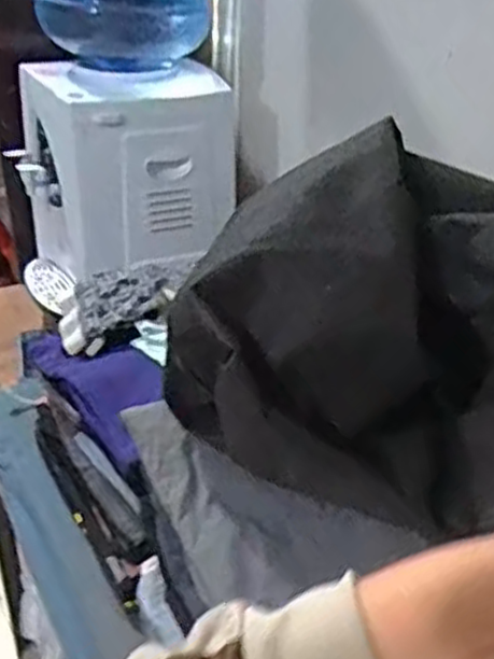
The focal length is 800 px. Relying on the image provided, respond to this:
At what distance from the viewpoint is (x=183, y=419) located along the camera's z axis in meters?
0.64

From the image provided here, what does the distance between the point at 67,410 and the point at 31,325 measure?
556mm

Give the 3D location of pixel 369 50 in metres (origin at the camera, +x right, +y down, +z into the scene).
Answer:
(0.186, -0.417, 1.239)

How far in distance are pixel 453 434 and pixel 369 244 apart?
0.17 m

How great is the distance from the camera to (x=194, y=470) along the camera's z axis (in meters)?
0.63

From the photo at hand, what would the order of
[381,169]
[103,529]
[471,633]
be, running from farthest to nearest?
1. [103,529]
2. [381,169]
3. [471,633]

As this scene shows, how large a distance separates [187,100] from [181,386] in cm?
80.9

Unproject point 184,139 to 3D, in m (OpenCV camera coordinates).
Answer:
(-0.097, -0.299, 1.321)

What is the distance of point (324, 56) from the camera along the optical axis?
1.30 meters

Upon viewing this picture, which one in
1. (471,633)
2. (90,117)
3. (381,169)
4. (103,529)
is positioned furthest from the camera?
(90,117)

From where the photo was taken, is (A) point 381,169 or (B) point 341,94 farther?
(B) point 341,94

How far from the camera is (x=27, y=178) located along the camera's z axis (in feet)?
4.59

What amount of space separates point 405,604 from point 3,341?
4.395ft

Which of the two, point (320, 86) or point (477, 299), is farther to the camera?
point (320, 86)

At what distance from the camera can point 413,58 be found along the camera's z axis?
1117 mm

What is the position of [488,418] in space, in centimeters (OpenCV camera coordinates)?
(18.5, 6.8, 59.8)

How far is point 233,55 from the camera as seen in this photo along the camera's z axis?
5.110 ft

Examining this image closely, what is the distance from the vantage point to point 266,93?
1501mm

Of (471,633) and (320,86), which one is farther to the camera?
(320,86)

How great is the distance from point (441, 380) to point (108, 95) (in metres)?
0.87

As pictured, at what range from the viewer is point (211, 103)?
4.361 ft

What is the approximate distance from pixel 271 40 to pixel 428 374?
102.3cm

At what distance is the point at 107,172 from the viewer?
1.34m
